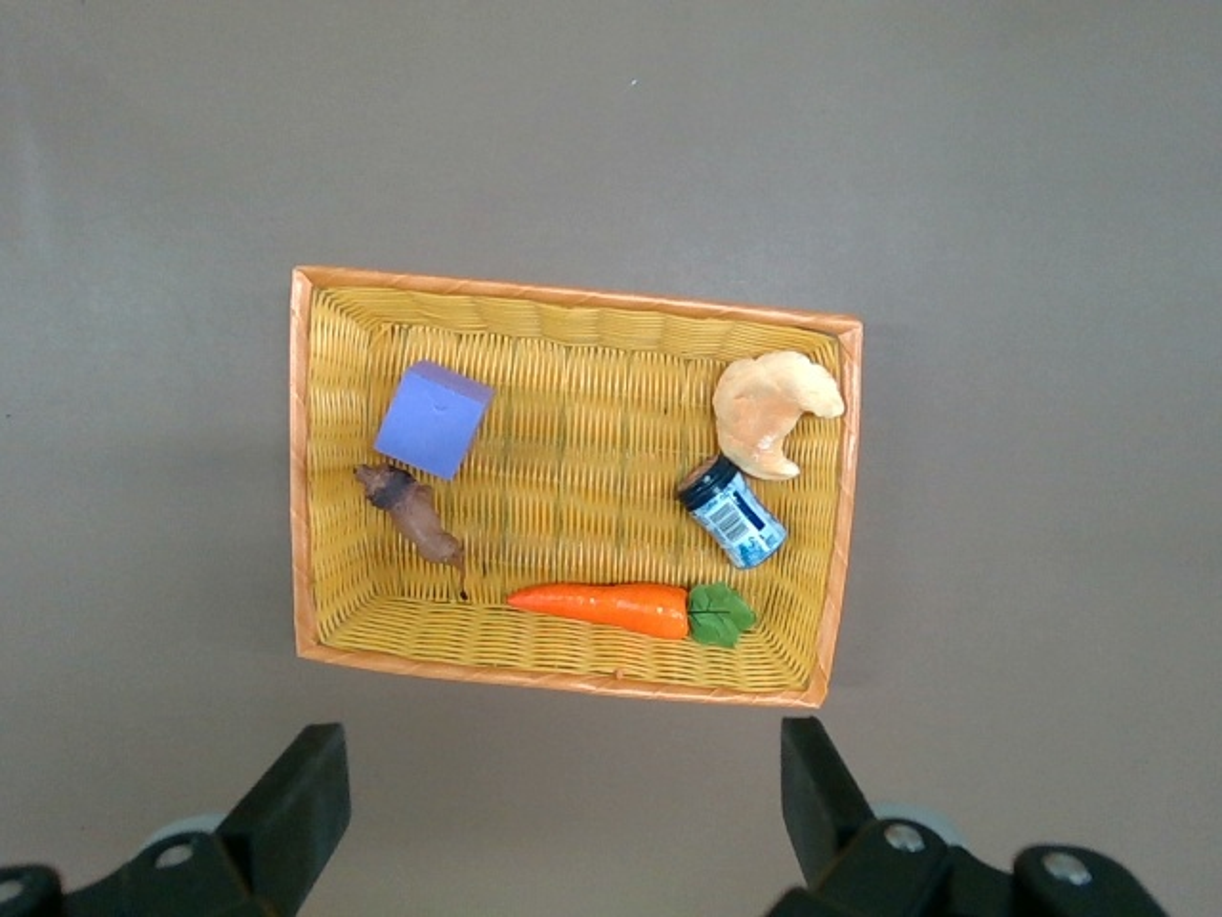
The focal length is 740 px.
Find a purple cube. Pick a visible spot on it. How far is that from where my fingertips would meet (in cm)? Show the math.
Where the fingertips would meet: at (566, 730), depth: about 16.4 cm
Purple cube: at (440, 405), depth: about 51.0 cm
Forward = object depth - fingertip depth = 51.0 - 16.4 = 34.6 cm
Right of the fingertips: about -11.0 cm
Down from the fingertips: about -9.8 cm
Straight-line distance = sqrt(forward^2 + right^2 + down^2) = sqrt(34.6^2 + (-11.0)^2 + (-9.8)^2) = 37.6 cm
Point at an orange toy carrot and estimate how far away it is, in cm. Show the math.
Position in the image: (652, 610)
Edge pixels: (518, 590), (688, 614)
Size in pixels = sqrt((688 - 518)^2 + (614 - 590)^2) = 172 px
Actual size: about 13.5 cm
Depth = focal length * actual size / size in pixels = 740 * 13.5 / 172 = 58.1 cm
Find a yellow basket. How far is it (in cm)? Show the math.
Position in the image: (604, 377)
Edge pixels: (293, 464), (851, 515)
Size in pixels = sqrt((851 - 293)^2 + (515 - 464)^2) = 560 px
Actual size: about 39.2 cm
Depth = focal length * actual size / size in pixels = 740 * 39.2 / 560 = 51.8 cm
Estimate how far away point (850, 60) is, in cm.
53.9
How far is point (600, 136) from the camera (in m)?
0.55
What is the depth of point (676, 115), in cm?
54.5
